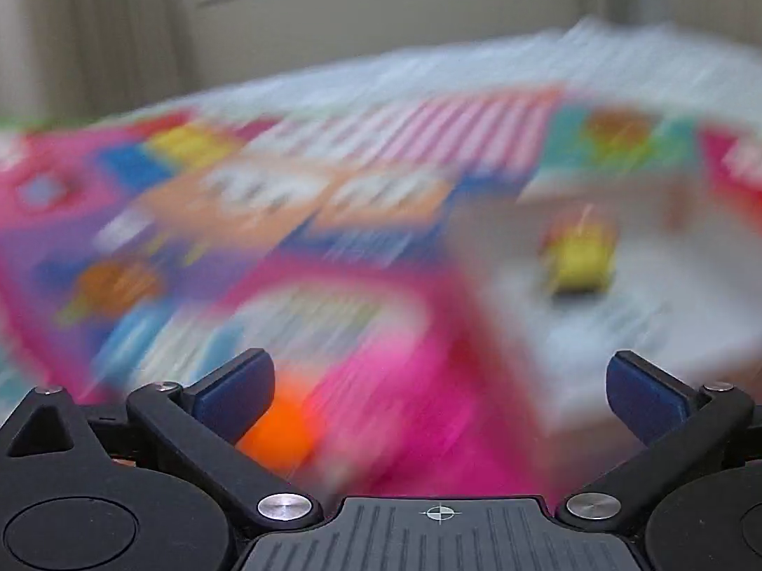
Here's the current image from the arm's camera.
Q1. Length of the straight line joining the yellow toy at pixel (578, 250) and the pink-beige box at pixel (707, 298)? Tell me briefly.
A1. It's about 4.1in.

Q2. Give your best guess for how wide the yellow toy at pixel (578, 250) is. Tell me briefly.
A2. Something like 2.0in.

Q3. What is the depth value of the yellow toy at pixel (578, 250)? Tell me briefly.
A3. Around 13.8in.

Q4. How far away from the viewer does the pink-beige box sit? Tell me briefly.
A4. 13.4in or so.

